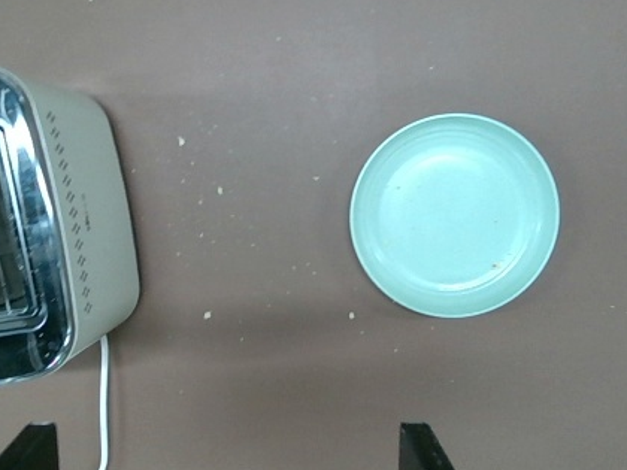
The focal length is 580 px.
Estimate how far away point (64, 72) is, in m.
0.607
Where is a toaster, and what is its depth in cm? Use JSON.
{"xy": [18, 151], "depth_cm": 43.2}
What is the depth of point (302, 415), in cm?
61.1
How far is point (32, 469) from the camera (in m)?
0.134
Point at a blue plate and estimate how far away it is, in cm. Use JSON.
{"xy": [453, 211], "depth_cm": 57.2}
